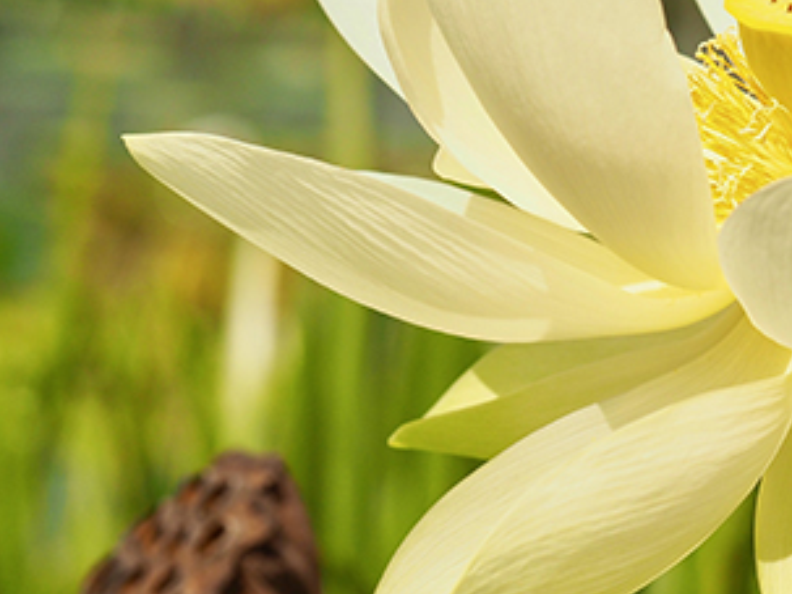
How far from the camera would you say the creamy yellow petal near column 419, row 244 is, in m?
0.334

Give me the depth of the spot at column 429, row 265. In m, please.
0.336

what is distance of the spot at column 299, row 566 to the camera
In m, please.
0.357

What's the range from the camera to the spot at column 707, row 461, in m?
0.314

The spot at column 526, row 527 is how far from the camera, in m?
0.306

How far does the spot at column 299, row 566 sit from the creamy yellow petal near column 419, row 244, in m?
0.060

